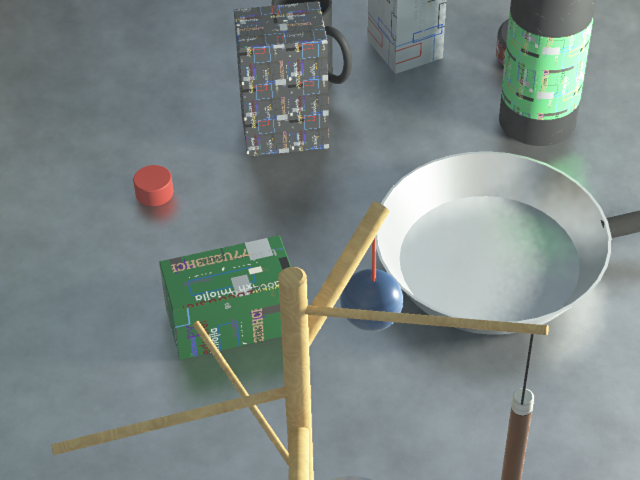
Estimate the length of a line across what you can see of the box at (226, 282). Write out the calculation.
True size ≈ 9.9 cm
Endpoints: (219, 248), (241, 345)
Size in the image = √((241 - 219)² + (345 - 248)²) = 99 px
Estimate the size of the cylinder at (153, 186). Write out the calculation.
True size ≈ 4.5 cm
Endpoints: (153, 165), (153, 205)
Size in the image = 205 - 165 = 40 px
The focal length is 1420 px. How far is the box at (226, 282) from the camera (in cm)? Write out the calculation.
Distance = focal length × true size / size in the image = 1420 × 9.9 / 99 = 142.0 cm
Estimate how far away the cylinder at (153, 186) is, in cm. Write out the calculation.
Distance = focal length × true size / size in the image = 1420 × 4.5 / 40 = 159.8 cm
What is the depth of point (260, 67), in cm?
149.6
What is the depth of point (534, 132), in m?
1.58
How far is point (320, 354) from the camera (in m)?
1.40
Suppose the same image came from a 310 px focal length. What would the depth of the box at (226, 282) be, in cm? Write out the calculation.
Distance = focal length × true size / size in the image = 310 × 9.9 / 99 = 31.0 cm
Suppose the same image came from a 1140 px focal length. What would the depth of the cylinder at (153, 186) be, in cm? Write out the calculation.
Distance = focal length × true size / size in the image = 1140 × 4.5 / 40 = 128.2 cm
